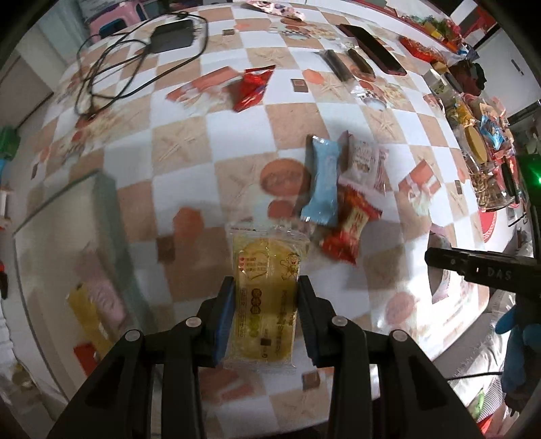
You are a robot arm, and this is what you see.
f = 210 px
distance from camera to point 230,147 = 196mm
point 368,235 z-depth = 203mm
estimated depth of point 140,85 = 192mm
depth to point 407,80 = 251mm
